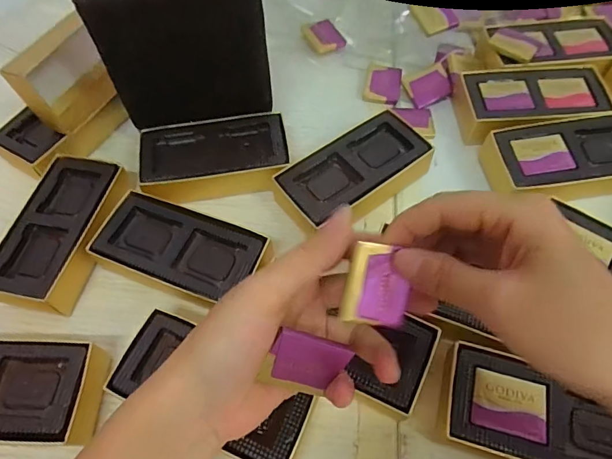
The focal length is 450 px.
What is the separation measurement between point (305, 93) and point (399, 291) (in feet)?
0.817

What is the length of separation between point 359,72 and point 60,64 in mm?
256

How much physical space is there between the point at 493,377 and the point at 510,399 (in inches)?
0.54

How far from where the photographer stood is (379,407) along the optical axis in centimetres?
27.6

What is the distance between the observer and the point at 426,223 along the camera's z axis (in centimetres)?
20.4

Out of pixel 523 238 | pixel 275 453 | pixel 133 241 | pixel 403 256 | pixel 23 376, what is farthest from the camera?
pixel 133 241

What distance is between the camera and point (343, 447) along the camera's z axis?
0.266m

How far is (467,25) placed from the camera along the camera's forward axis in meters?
0.452

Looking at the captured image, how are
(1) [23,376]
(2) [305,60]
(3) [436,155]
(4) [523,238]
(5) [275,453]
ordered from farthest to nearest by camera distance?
(2) [305,60], (3) [436,155], (1) [23,376], (5) [275,453], (4) [523,238]

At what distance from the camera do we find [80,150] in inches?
14.54

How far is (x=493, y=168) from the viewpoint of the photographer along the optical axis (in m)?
0.343

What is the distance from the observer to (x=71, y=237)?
1.006ft

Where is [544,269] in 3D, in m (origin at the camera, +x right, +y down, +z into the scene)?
(0.089, 0.015, 0.166)

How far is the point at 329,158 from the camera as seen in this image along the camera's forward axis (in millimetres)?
342

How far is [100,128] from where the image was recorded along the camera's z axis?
378 mm

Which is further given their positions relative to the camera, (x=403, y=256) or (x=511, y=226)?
(x=403, y=256)

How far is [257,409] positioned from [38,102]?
28.6 cm

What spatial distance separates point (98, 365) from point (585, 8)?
21.37 inches

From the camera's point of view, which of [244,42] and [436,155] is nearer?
[244,42]

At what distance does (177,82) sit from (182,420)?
245mm

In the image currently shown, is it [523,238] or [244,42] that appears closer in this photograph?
[523,238]

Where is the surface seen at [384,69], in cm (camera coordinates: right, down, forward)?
(7.2, -14.8, 41.4)

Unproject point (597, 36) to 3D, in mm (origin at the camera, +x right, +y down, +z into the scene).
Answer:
(261, -174, 401)
